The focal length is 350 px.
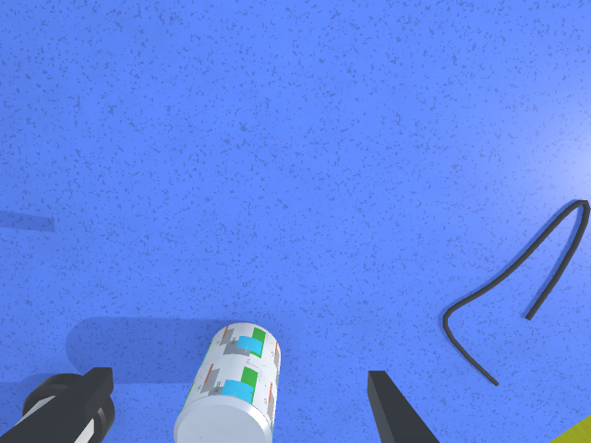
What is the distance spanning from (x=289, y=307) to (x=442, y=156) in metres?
0.203

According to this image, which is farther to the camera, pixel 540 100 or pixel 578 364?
pixel 578 364

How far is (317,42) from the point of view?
295 mm

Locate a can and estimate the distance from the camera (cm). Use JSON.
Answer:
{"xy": [233, 389], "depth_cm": 26.3}

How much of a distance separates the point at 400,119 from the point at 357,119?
37 mm

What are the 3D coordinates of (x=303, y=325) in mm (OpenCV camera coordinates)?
(8, 105, 359)

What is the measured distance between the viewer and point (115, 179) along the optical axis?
0.327m

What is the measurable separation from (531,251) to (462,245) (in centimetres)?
6.2

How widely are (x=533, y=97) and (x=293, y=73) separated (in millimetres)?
205

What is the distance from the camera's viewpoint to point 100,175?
0.327m

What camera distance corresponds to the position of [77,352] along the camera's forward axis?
37.3 cm

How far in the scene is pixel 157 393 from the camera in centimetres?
38.3

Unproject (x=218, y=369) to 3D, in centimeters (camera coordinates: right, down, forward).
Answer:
(-6.2, 12.0, 28.6)

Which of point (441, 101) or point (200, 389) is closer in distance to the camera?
point (200, 389)

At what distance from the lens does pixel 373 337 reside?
0.360 meters

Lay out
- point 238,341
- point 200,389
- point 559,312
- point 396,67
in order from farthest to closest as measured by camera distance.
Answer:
point 559,312 > point 238,341 > point 396,67 > point 200,389

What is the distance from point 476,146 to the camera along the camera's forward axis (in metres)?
0.312

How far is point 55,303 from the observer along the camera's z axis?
0.360 meters
